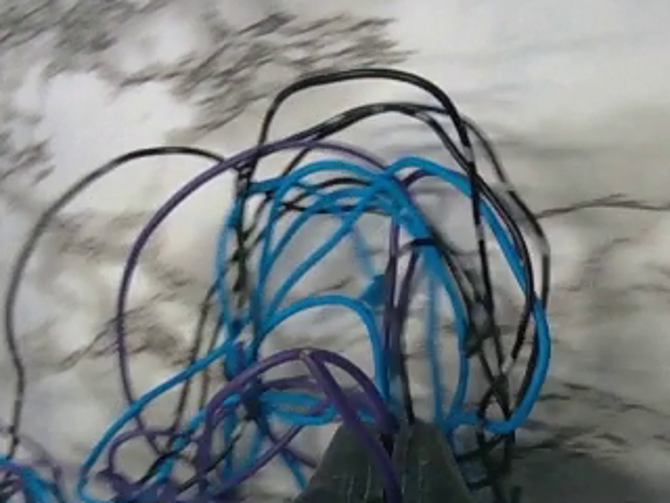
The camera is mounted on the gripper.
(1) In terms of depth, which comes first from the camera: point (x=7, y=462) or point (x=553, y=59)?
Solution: Pretty sure it's point (x=553, y=59).
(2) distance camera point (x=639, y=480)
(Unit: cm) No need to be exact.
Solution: About 14 centimeters from the camera.
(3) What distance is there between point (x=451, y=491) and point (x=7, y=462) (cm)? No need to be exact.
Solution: It's about 19 centimeters.
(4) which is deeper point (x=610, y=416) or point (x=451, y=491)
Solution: The farther one is point (x=610, y=416).
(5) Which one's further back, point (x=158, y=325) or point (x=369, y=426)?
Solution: It's point (x=158, y=325).
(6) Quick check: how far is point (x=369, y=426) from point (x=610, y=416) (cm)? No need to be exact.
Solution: Estimated: 4 centimeters.
